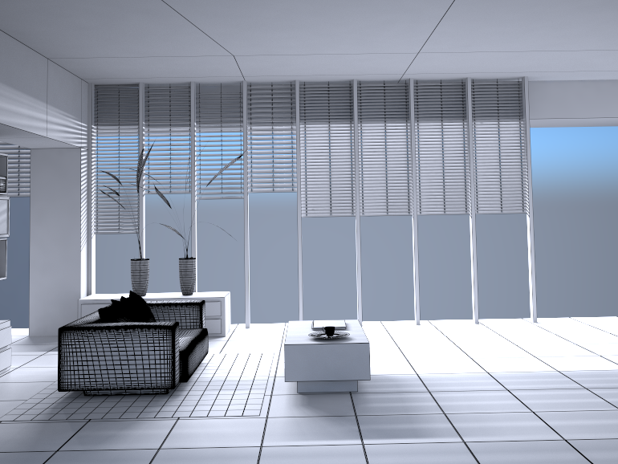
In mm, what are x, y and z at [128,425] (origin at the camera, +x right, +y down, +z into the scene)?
(-1186, 1269, 4805)

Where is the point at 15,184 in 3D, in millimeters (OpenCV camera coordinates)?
(-3682, -604, 8897)

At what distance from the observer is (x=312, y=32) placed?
6427 millimetres

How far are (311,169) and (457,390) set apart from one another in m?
4.03

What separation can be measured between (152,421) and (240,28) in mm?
3410

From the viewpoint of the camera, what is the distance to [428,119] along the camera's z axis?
8844 millimetres

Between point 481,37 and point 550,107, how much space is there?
278 cm

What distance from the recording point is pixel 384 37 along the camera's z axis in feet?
21.8

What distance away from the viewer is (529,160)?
874 cm

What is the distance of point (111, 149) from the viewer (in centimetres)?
884

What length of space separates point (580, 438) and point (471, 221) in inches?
183

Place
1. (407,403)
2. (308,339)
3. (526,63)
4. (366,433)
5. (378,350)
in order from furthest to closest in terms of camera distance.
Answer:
(526,63) → (378,350) → (308,339) → (407,403) → (366,433)

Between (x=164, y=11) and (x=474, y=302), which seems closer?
(x=164, y=11)

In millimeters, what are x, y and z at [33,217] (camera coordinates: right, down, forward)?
(-3282, -183, 8471)

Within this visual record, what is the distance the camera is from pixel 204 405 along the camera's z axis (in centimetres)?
525

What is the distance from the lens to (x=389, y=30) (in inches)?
252

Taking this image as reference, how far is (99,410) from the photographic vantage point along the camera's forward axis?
204 inches

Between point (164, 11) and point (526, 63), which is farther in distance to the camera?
point (526, 63)

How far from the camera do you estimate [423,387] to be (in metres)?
5.68

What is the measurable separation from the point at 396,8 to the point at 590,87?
4.45 m

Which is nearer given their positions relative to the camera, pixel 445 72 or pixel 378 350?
pixel 378 350

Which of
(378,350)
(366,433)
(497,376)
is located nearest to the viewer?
(366,433)

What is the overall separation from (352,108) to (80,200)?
3509 millimetres
